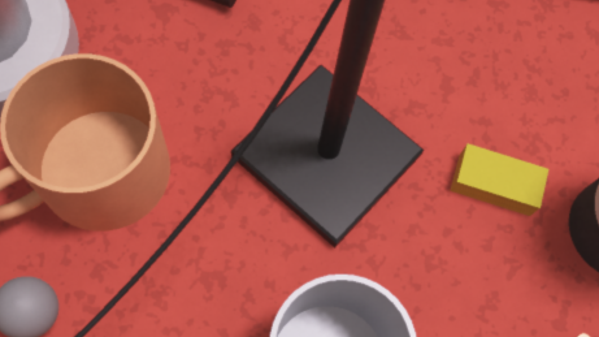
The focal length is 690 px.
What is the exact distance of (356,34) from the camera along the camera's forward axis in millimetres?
339

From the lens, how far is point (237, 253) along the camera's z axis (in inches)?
18.45

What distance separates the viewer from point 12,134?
42.2cm

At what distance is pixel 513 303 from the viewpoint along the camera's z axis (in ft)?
1.534

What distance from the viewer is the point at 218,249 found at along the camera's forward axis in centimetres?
46.9

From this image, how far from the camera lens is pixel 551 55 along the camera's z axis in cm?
54.3

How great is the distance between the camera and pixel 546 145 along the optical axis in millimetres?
514

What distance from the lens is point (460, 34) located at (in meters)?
0.545

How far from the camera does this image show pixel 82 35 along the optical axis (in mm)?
524
